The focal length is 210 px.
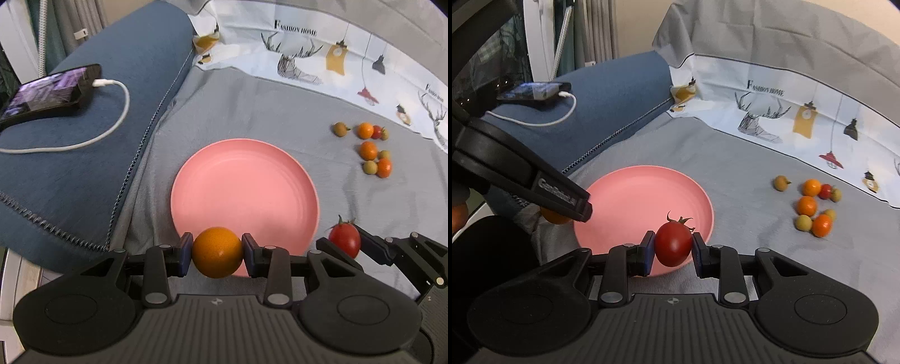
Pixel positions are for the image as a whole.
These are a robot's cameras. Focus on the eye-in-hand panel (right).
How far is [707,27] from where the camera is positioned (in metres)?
0.498

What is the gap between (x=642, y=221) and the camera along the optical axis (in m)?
0.300

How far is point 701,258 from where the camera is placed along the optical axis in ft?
0.336

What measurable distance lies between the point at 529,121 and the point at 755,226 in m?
0.385

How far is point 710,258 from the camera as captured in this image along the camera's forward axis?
0.333 ft

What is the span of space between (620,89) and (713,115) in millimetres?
272

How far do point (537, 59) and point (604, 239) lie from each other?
1047 mm

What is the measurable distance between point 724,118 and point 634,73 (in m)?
0.270

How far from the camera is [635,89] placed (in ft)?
1.439

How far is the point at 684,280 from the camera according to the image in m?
0.242

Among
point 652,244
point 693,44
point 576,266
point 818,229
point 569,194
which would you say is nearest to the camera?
point 576,266

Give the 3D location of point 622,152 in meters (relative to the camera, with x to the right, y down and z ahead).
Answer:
(-0.102, -0.071, 0.404)

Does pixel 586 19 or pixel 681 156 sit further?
pixel 586 19

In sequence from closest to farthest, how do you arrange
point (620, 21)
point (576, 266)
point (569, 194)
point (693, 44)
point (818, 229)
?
1. point (576, 266)
2. point (569, 194)
3. point (818, 229)
4. point (693, 44)
5. point (620, 21)

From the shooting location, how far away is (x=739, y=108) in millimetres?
583

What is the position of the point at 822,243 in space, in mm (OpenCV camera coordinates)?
(242, 92, 272)

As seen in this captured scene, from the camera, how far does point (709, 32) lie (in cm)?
50.4

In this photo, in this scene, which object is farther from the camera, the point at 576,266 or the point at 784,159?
the point at 784,159

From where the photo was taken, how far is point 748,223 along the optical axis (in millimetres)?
310

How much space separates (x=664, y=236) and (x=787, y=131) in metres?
0.537

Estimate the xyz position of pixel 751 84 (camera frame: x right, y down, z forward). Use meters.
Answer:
(0.230, -0.309, 0.546)

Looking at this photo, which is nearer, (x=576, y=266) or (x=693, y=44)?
(x=576, y=266)

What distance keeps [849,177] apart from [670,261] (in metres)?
0.523
